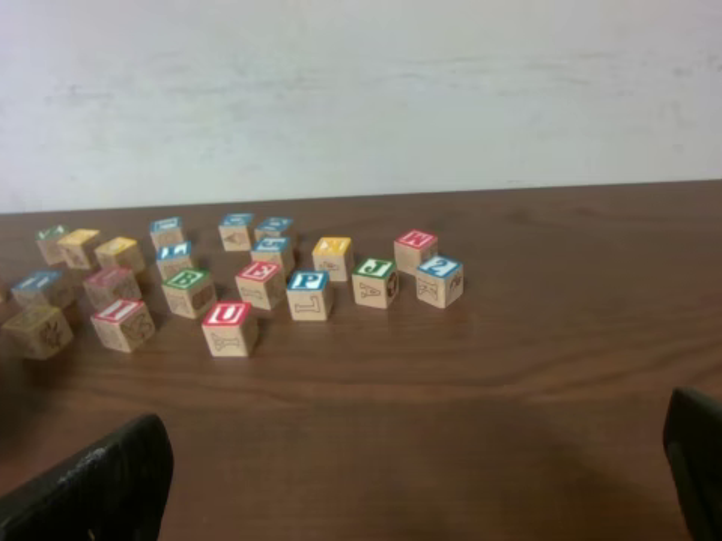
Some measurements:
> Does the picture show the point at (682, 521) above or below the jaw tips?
below
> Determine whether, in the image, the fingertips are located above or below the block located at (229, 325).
below
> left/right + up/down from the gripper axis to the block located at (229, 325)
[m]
left by 0.129, down by 0.116
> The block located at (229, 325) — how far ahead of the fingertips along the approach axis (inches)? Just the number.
9.3
